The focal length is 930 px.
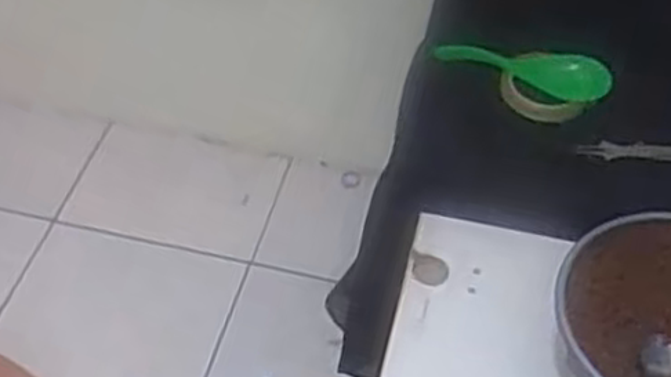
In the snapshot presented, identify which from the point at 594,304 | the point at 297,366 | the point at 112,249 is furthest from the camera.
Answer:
the point at 112,249

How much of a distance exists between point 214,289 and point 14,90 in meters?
0.594

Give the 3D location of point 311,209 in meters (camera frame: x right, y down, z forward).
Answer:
(-0.048, 0.040, 1.818)

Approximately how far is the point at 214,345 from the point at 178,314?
3.82 inches

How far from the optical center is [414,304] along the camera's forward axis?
87.5 cm

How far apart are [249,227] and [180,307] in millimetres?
206

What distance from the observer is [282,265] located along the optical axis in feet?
5.763

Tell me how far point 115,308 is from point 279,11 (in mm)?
633

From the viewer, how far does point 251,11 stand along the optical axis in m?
1.749

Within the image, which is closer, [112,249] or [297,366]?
[297,366]

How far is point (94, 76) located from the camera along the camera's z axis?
1903mm

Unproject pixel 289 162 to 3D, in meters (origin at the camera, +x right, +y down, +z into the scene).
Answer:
(-0.094, -0.053, 1.870)

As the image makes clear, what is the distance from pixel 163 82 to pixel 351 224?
0.485 meters

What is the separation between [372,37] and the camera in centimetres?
167.7

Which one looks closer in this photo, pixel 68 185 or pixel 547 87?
pixel 547 87

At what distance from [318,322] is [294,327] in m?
0.050

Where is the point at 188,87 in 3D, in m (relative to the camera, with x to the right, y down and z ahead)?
(-0.300, -0.205, 1.880)

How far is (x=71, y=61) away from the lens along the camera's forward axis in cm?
188.9

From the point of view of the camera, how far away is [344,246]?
70.07 inches

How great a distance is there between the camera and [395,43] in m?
1.661

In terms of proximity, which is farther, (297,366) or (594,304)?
(297,366)

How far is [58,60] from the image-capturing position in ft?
6.192

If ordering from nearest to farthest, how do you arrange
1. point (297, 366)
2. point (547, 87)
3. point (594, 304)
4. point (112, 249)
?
point (594, 304) < point (547, 87) < point (297, 366) < point (112, 249)
